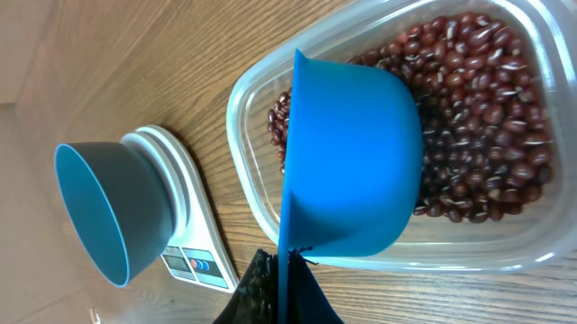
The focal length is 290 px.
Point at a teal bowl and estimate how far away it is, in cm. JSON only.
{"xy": [113, 192], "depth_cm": 26.4}
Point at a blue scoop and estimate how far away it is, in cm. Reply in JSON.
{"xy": [353, 166], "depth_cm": 10.0}
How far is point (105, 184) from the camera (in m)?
0.262
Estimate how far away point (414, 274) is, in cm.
21.0
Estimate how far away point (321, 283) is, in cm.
27.1
